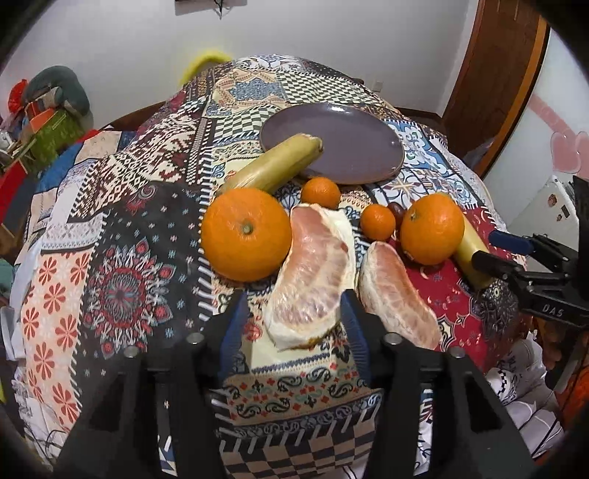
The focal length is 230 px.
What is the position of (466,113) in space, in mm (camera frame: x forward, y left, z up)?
(1394, -1574, 1139)

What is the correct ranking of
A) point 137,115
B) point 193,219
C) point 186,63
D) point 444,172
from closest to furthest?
point 193,219
point 444,172
point 137,115
point 186,63

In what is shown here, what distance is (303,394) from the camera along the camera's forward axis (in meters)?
0.113

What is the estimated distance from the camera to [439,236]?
15.1 cm

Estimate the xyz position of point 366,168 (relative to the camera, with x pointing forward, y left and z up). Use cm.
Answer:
(25.4, -8.5, 8.3)

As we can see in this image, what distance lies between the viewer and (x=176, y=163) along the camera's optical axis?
228 millimetres

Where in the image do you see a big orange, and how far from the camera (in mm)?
[244,234], 139 mm

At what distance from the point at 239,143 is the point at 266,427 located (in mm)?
292

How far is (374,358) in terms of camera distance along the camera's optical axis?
0.221ft

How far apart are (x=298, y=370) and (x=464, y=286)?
0.166 meters

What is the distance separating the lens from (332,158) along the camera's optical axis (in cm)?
26.3

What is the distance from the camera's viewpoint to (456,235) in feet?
0.492

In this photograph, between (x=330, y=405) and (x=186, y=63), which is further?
(x=186, y=63)

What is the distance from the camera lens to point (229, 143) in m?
0.266

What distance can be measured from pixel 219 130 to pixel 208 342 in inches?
12.43

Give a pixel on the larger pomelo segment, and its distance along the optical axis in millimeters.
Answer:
[313,279], 142 millimeters

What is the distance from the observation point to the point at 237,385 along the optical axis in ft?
0.378

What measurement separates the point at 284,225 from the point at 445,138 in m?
0.466

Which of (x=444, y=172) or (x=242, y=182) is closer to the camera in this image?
(x=242, y=182)
